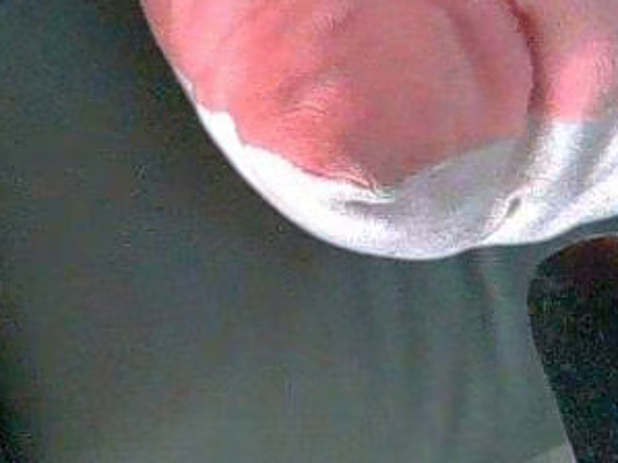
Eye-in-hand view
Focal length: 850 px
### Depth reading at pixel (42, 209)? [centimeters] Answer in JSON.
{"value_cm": 24.4}

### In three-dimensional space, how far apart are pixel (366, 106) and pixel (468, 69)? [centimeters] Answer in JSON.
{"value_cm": 1.7}

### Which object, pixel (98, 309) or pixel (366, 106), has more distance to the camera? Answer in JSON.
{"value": "pixel (98, 309)"}

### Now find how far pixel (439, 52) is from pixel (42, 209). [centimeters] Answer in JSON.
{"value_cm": 14.7}

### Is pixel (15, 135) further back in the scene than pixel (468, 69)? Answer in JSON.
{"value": true}

